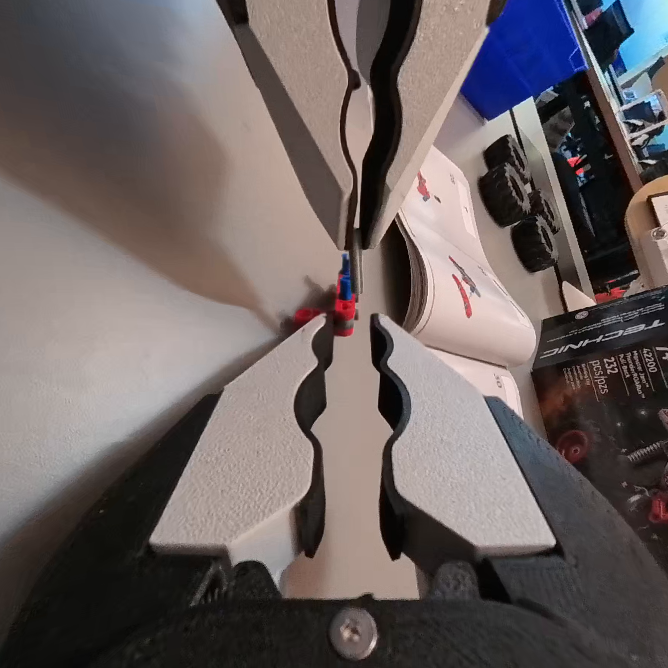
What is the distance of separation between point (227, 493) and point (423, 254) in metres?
0.176

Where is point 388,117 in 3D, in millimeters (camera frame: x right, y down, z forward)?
(15, -58, 112)

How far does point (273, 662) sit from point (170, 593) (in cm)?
2.0

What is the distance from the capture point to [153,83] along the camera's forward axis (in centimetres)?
16.0

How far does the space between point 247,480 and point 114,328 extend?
7.3 cm

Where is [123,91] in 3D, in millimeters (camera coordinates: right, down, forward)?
(-74, -84, 150)

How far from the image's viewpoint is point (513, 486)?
0.229 feet

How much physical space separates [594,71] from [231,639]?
2.331 metres

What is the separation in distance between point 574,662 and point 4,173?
0.160 m

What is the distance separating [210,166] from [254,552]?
0.485 feet

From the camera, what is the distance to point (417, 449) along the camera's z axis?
78 millimetres

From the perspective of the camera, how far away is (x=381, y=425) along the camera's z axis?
7.22 inches

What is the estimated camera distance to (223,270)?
0.153 meters

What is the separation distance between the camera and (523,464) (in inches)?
2.92

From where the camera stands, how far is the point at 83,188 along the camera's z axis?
0.422 ft

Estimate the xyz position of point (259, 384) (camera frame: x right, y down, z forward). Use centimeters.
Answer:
(-1.8, 1.3, 9.8)

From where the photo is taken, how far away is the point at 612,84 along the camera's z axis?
3890 mm

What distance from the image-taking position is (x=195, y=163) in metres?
0.161
